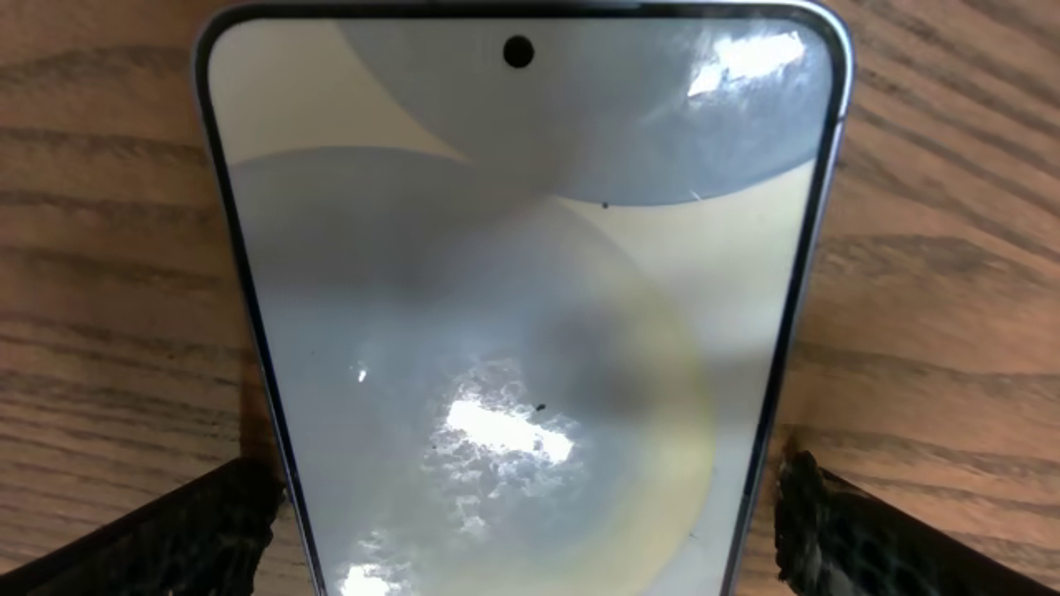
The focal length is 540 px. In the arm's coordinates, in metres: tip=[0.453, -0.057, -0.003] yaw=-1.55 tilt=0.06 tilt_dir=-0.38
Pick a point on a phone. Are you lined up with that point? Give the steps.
Phone: pixel (524, 179)
Going straight down, the gripper lands at: (526, 489)
Gap right in the image ≈ -0.001 m
Gap up in the image ≈ 0.055 m
Image right, in the arm's axes = (cos(yaw), sin(yaw)) = (cos(-1.55), sin(-1.55)) = (0.021, -1.000)
Image up, in the arm's axes = (-sin(yaw), cos(yaw)) = (1.000, 0.021)
Move = gap right × image right + gap up × image up = -0.001 × (0.021, -1.000) + 0.055 × (1.000, 0.021) = (0.055, 0.002) m
New position = tip + move = (0.453, -0.057) + (0.055, 0.002) = (0.508, -0.055) m
Length of the move = √(0.055² + 0.002²) = 0.055 m
Lined up (within 0.02 m)? 0.055 ≥ 0.02, so no
